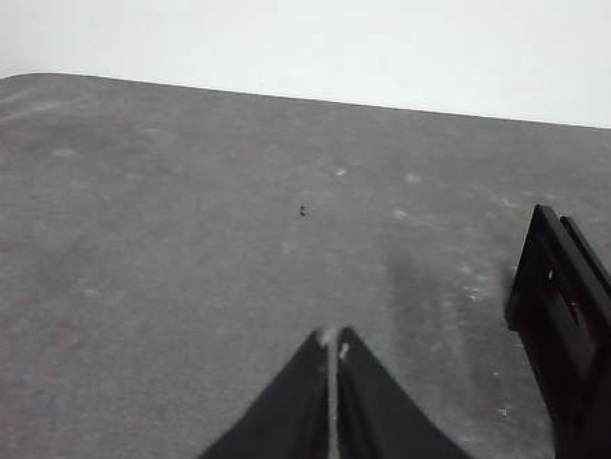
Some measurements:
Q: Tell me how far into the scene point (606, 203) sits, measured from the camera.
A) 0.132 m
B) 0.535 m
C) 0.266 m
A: B
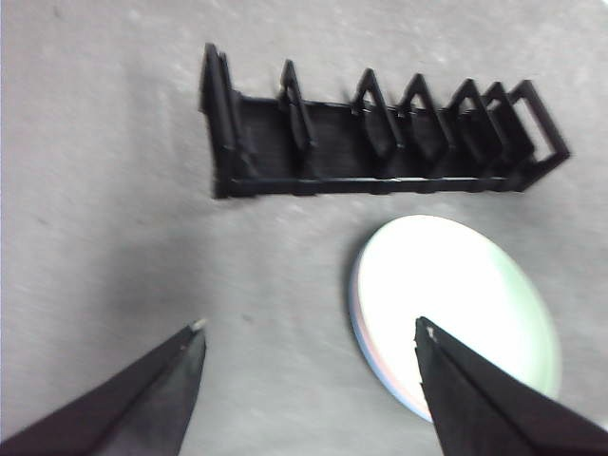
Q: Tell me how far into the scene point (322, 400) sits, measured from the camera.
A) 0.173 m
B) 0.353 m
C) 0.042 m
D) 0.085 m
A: B
